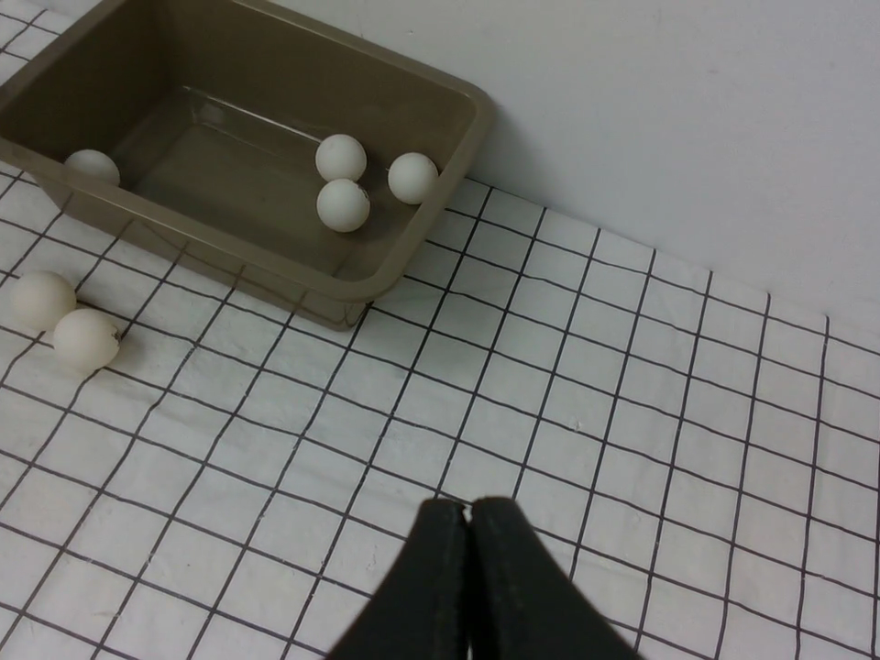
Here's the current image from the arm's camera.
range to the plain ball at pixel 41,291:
563mm
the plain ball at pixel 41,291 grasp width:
42mm
